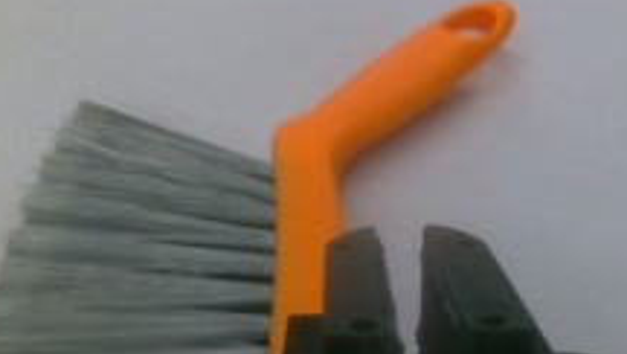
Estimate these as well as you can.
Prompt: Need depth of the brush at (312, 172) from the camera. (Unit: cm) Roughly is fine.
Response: 17

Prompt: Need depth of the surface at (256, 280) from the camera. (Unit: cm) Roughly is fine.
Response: 16

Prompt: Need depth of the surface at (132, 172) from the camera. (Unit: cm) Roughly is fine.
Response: 18

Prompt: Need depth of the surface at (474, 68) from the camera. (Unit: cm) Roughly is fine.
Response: 21

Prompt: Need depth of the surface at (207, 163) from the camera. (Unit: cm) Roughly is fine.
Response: 18

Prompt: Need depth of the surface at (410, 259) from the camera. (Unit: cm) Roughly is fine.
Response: 16

